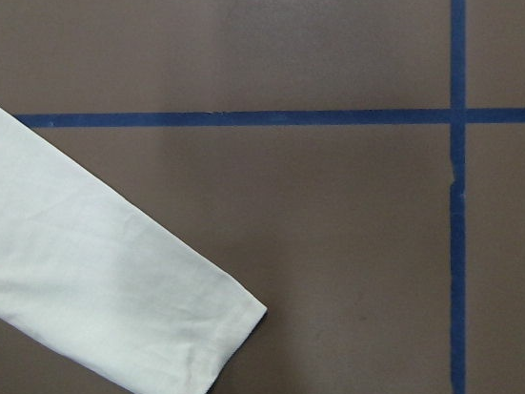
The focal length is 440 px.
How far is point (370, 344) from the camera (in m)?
0.302
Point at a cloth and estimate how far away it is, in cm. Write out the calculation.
Pixel: (44, 247)
Opposite edges: (9, 322), (107, 186)
Span in the image = √((107 − 9)² + (322 − 186)²) = 168 px
Physical span ≈ 12.6 cm
Depth = focal length × physical span ÷ span in the image = 440 × 12.6 ÷ 168 = 33.0 cm
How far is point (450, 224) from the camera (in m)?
0.297
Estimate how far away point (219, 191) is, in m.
0.313
